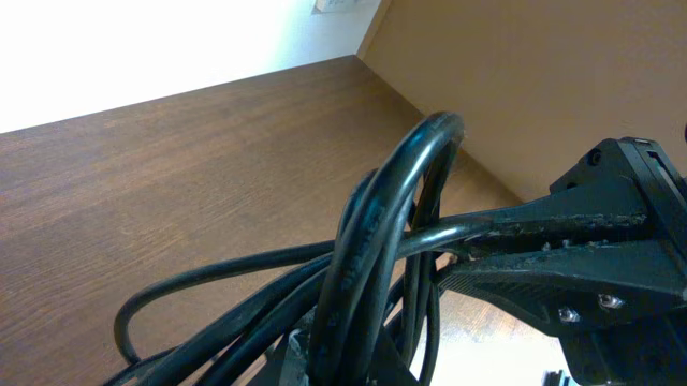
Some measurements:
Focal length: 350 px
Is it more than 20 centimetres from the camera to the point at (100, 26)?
yep
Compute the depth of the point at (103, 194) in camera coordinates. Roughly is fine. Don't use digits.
forty-four centimetres
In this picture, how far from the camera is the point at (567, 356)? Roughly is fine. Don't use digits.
sixteen centimetres
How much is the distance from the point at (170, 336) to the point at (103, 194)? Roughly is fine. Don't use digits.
twenty centimetres
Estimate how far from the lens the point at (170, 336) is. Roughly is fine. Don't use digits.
thirty-seven centimetres
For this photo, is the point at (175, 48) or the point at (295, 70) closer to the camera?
the point at (175, 48)
